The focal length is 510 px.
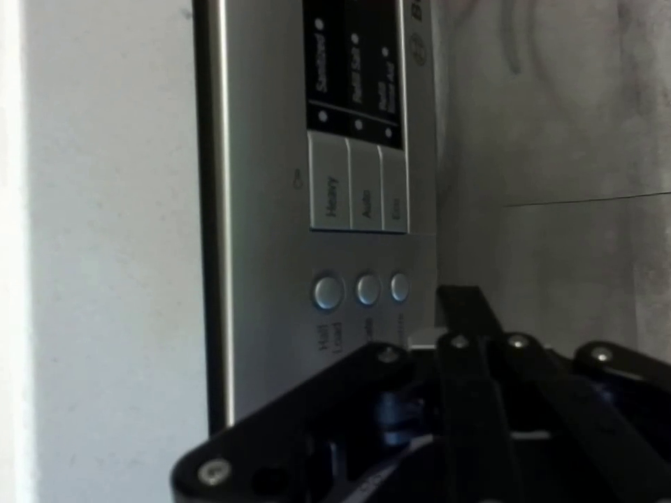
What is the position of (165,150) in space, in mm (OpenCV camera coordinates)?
(-39, -23, 120)

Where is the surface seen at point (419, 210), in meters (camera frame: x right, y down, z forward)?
(0.031, -0.015, 0.186)

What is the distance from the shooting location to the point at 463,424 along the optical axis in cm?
8.9

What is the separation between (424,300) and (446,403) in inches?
3.70

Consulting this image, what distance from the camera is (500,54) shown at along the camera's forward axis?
0.927 m

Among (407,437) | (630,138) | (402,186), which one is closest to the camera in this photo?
(407,437)

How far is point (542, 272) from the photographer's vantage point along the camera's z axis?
0.886 m

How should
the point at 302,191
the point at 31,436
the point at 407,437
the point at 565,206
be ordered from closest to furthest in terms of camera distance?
the point at 31,436
the point at 407,437
the point at 302,191
the point at 565,206

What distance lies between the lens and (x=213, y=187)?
0.431 feet

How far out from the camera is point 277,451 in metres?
0.091

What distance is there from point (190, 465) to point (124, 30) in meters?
0.091

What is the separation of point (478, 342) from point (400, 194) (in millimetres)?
68

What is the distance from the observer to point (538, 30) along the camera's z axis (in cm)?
88.6

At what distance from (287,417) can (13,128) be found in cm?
7.5

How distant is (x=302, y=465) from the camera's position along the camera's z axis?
3.55 inches

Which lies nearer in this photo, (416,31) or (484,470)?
(484,470)

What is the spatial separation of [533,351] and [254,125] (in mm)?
91

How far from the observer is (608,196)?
0.819 metres

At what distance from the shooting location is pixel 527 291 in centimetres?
90.1

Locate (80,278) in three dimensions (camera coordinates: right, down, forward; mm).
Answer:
(-51, 5, 106)

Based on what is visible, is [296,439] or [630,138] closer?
[296,439]

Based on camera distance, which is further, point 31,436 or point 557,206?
point 557,206
